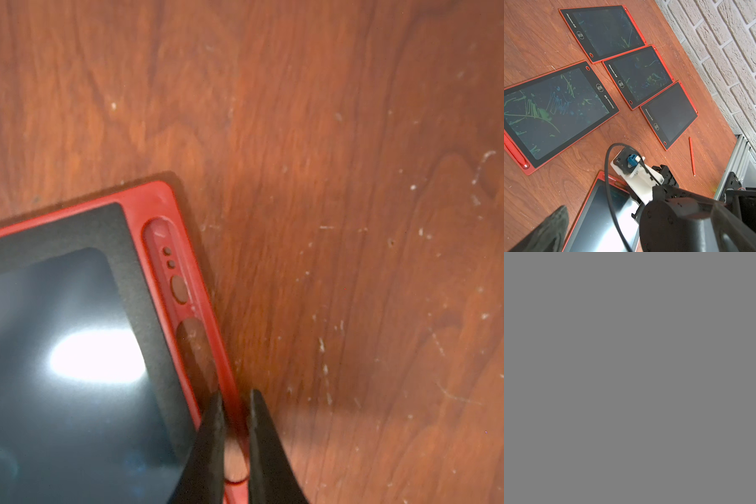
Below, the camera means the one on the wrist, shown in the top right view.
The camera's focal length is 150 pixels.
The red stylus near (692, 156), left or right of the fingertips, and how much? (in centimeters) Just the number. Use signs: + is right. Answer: +16.0
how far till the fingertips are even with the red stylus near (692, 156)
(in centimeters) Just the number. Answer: 30.6
